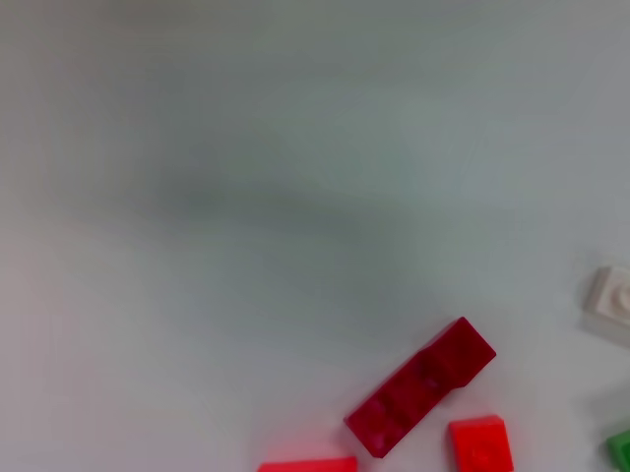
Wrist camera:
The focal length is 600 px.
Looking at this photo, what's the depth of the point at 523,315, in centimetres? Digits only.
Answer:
19.6
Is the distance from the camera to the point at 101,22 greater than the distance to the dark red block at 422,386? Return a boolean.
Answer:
True
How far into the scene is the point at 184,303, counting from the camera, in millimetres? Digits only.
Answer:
204
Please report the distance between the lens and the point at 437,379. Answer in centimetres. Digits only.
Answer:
18.8
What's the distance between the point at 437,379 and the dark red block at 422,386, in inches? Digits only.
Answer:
0.2
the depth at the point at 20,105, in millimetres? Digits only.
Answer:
216
